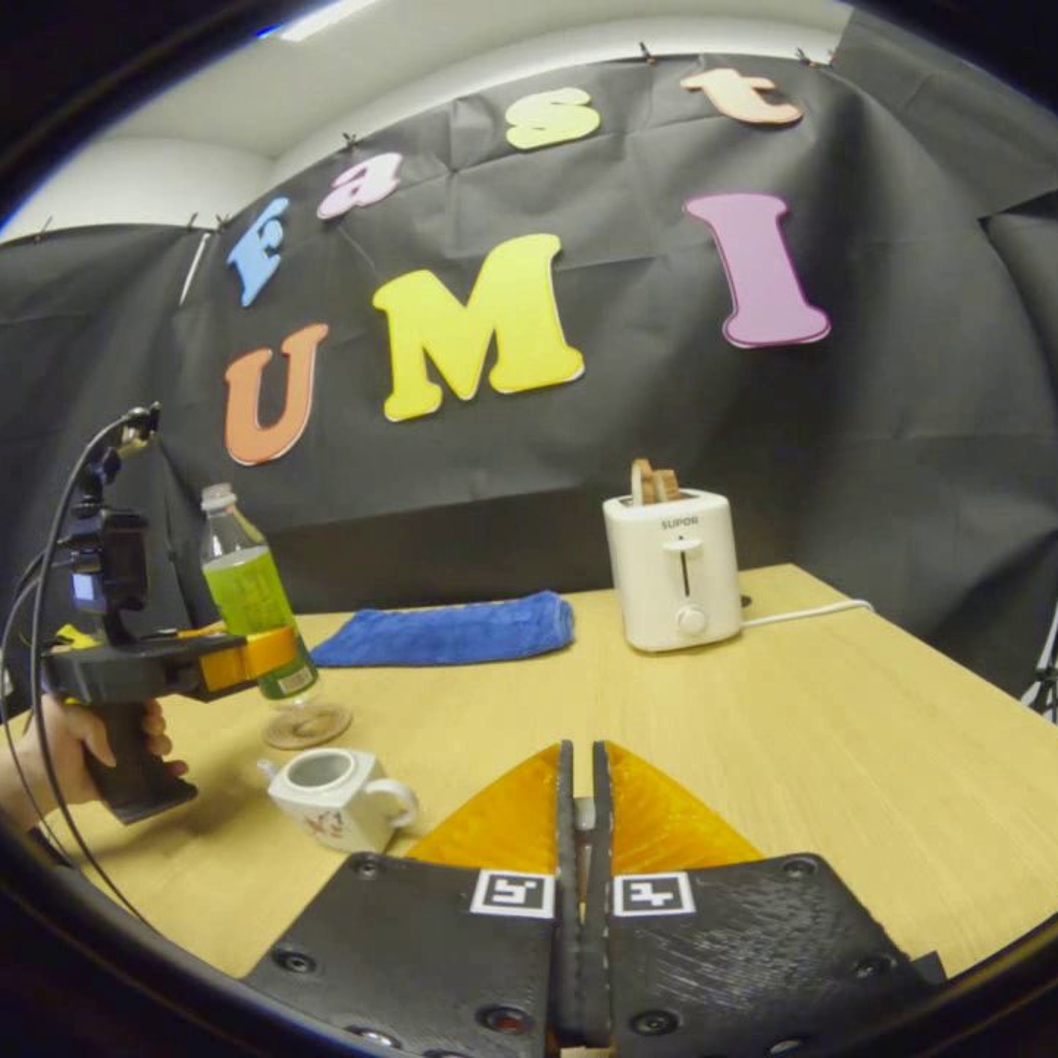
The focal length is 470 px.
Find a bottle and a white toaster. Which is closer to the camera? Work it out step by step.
Bottle: pixel (237, 556), depth ≈ 27.2 cm
White toaster: pixel (667, 538), depth ≈ 43.9 cm
Comparison: 27.2 < 43.9
Answer: bottle
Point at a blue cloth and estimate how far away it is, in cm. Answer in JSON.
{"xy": [472, 634], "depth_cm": 55.6}
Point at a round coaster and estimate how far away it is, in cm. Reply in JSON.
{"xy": [309, 725], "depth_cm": 34.7}
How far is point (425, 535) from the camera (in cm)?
72.9
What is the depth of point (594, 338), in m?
0.63
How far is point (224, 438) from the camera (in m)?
0.79
